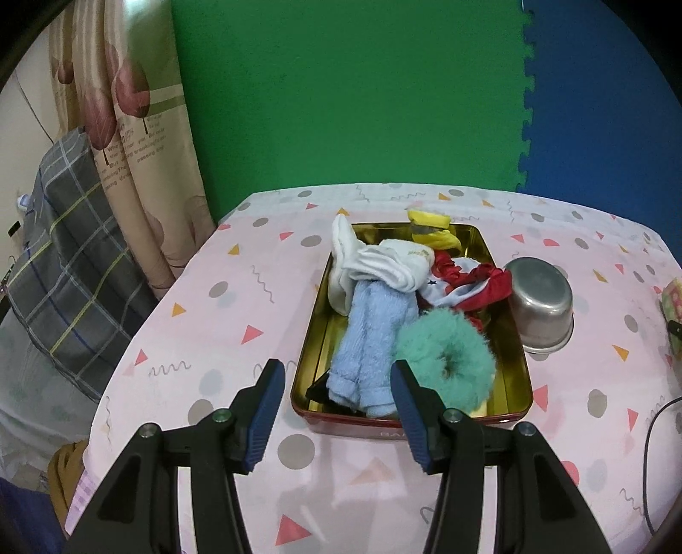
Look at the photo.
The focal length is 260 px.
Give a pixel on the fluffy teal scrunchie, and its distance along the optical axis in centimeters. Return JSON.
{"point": [448, 358], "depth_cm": 17.1}
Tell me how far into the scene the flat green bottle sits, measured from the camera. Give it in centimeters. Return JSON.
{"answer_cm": null}
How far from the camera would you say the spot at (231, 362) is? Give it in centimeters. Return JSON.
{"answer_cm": 25.6}
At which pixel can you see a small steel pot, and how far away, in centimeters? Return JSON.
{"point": [541, 303], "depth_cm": 20.1}
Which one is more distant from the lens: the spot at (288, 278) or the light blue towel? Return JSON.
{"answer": "spot at (288, 278)"}
